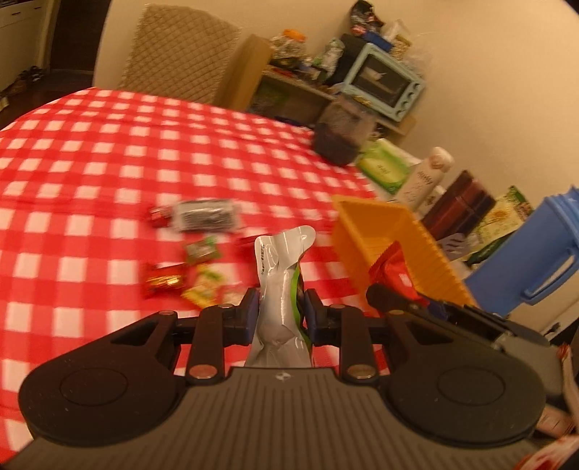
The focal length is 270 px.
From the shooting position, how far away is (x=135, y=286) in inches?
8.81

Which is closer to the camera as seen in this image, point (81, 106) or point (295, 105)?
point (81, 106)

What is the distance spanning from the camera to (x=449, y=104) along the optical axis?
41.71 inches

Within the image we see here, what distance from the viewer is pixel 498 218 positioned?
0.560 metres

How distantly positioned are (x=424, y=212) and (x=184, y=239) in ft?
1.883

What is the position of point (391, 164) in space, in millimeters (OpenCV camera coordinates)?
(283, -164, 648)

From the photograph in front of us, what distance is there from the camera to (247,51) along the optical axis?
103.4cm

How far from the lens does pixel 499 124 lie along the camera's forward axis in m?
0.826

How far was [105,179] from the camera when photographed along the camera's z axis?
28.8cm

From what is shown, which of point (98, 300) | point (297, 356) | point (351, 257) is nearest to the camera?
point (297, 356)

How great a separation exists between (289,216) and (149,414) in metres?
0.362

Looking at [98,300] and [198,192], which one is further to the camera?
[198,192]

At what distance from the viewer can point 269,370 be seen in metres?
0.061

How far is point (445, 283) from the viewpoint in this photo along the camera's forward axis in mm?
388

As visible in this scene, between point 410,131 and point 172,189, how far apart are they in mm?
1366

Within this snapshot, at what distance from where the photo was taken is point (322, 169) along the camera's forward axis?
0.562m

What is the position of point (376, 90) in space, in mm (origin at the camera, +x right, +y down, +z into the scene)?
(471, -689, 1170)

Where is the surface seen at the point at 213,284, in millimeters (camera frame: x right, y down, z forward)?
(-67, 56, 255)

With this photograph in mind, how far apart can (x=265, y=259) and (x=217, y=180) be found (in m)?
0.263

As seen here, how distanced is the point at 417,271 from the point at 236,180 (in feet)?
1.132

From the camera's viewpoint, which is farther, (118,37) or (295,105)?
(295,105)

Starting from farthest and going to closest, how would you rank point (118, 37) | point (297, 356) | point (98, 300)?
1. point (118, 37)
2. point (98, 300)
3. point (297, 356)

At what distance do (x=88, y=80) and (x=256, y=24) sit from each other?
6.574 ft
